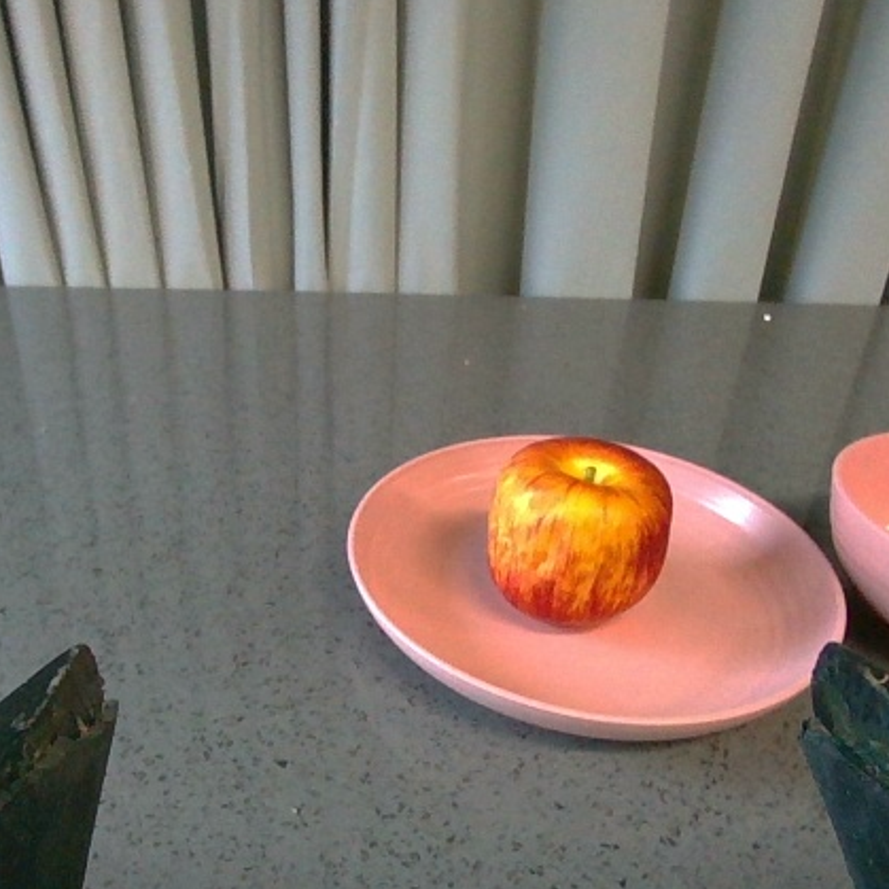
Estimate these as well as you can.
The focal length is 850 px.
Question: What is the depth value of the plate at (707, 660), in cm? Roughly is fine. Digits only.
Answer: 32

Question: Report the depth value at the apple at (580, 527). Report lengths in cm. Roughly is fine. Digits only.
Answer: 30

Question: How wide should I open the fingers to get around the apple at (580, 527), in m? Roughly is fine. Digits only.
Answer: 0.07

